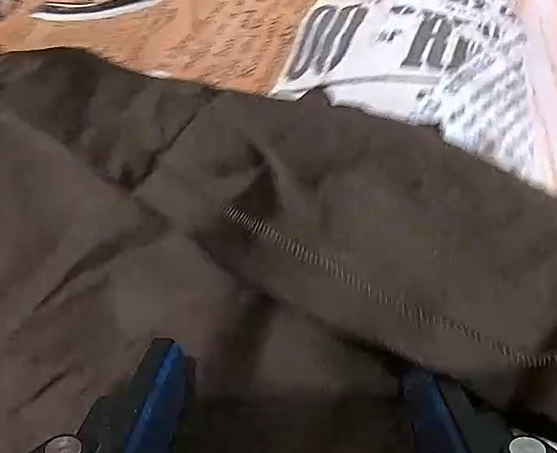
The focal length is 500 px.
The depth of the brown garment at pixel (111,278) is 0.137 m.
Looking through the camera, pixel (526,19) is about 0.243 m away.
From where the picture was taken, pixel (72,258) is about 0.141 m away.
